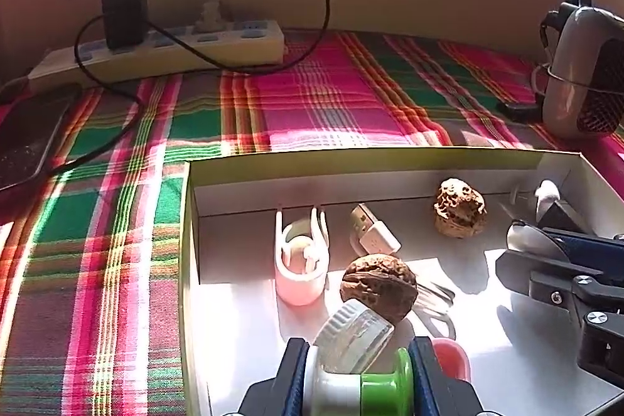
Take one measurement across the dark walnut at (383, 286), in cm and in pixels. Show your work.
Actual size ~ 2.9 cm
Edges: (347, 268), (414, 301)
Apparent size = sqrt((414 - 347)**2 + (301 - 268)**2) = 75 px
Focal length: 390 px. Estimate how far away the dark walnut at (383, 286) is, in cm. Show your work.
Distance from the camera = focal length * actual size / apparent size = 390 * 2.9 / 75 = 15.1 cm
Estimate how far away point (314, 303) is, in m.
0.16
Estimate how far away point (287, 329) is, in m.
0.15
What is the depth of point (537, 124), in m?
0.33
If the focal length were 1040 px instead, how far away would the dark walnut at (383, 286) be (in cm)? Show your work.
Distance from the camera = focal length * actual size / apparent size = 1040 * 2.9 / 75 = 40.2 cm
